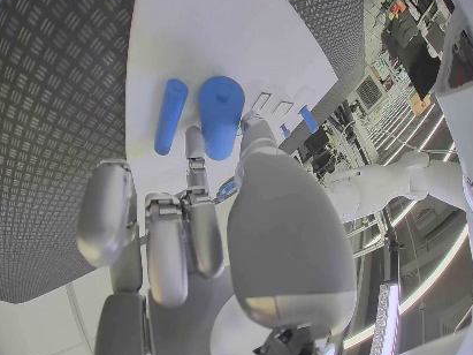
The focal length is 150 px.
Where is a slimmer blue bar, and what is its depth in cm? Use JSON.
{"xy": [168, 114], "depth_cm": 8.9}
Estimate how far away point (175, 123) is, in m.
0.097
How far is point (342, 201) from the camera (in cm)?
33.2
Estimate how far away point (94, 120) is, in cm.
7.5
